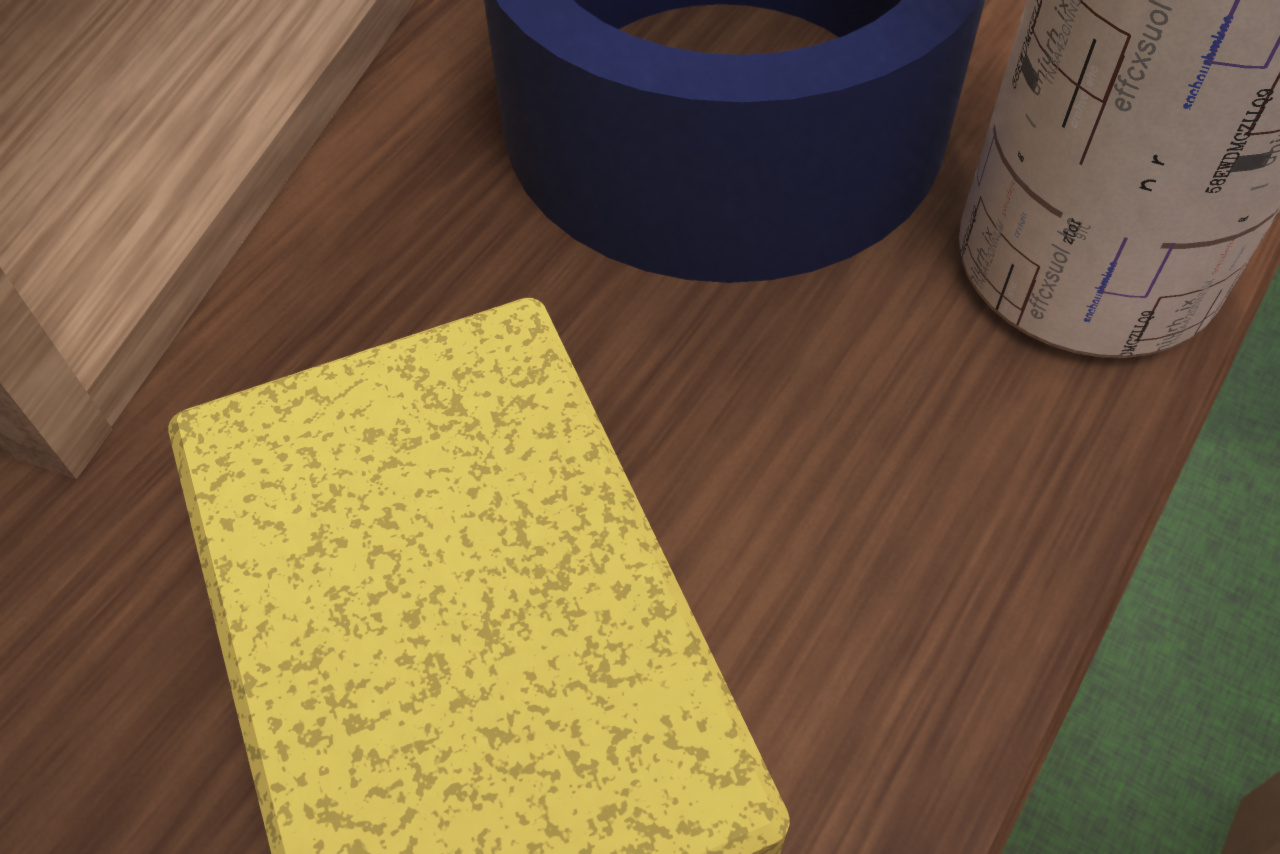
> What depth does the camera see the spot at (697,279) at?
Approximately 24.9 centimeters
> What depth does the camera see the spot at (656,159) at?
Approximately 22.4 centimeters
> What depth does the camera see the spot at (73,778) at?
Approximately 19.5 centimeters
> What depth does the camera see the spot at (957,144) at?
Approximately 27.0 centimeters
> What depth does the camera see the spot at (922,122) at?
Approximately 23.2 centimeters
